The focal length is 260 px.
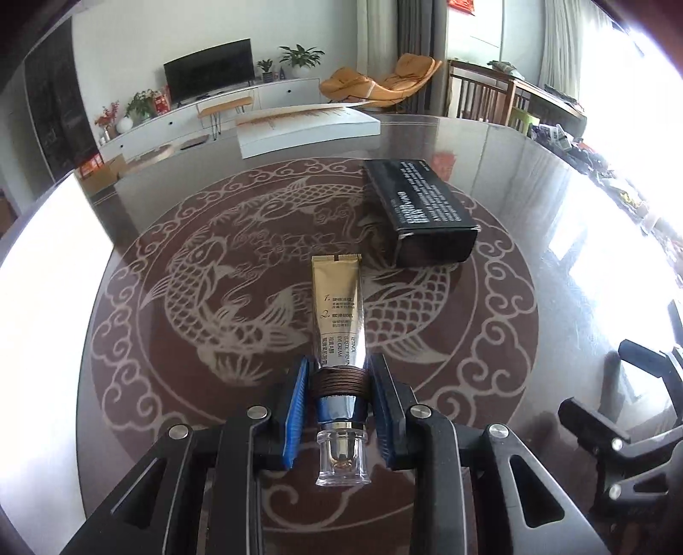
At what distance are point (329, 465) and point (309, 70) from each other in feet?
9.618

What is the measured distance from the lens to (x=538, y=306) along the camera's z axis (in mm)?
148

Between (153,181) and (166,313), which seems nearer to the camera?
(166,313)

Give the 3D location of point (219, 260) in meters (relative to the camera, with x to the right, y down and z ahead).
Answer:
(-0.086, -0.027, 0.181)

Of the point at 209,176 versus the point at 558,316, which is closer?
the point at 558,316

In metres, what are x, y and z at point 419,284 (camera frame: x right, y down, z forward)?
(0.054, -0.007, 0.162)

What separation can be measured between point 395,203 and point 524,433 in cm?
15.9

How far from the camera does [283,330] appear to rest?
0.144 m

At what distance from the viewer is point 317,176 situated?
0.833 feet

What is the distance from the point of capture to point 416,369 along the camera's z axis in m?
0.128

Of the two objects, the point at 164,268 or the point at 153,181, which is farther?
the point at 153,181

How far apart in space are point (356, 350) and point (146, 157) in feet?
9.328

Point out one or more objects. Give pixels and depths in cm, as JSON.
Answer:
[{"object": "gold cream tube", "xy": [338, 310], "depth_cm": 11.6}, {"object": "black box", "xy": [421, 214], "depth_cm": 15.2}]

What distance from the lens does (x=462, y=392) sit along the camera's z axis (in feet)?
0.389

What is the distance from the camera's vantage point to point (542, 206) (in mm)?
234

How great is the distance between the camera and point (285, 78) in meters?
1.959

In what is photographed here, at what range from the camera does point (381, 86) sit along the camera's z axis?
1.362 metres

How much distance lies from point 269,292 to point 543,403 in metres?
0.182
